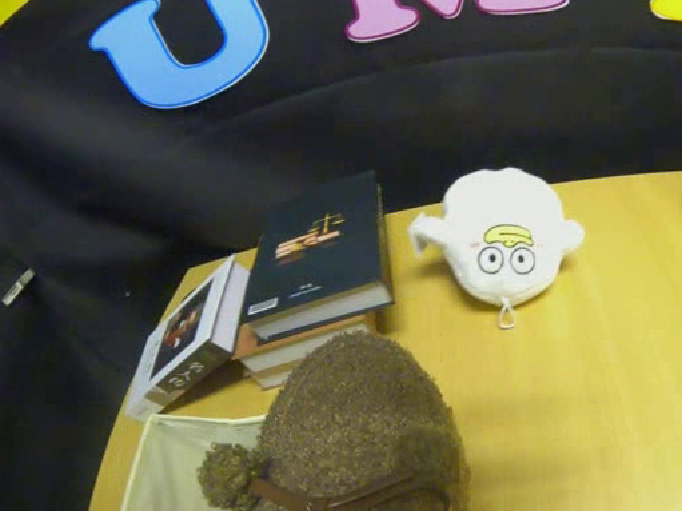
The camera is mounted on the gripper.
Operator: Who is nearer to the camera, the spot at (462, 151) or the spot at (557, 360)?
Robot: the spot at (557, 360)
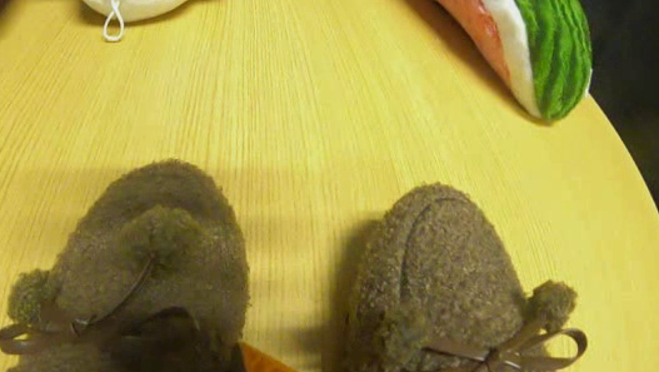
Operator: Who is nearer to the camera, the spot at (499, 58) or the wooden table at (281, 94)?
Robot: the wooden table at (281, 94)
